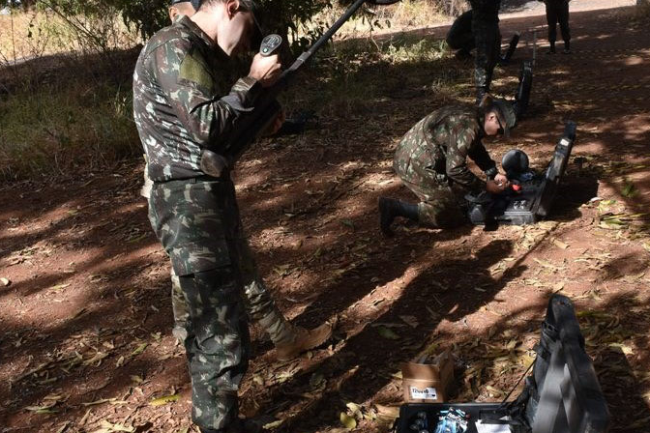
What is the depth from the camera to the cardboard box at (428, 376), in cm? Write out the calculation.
Edge pixels: (402, 377), (453, 377)
Actual size across the line of sight ≈ 26.5 cm
Apparent size = 453 − 402 = 51 px
Focal length ≈ 650 px
Depth = focal length × actual size / apparent size = 650 × 26.5 / 51 = 337.7 cm
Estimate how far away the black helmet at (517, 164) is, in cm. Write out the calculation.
Edge pixels: (515, 149), (515, 180)
Actual size across the line of sight ≈ 28.5 cm
Apparent size = 180 − 149 = 31 px
Depth = focal length × actual size / apparent size = 650 × 28.5 / 31 = 597.6 cm
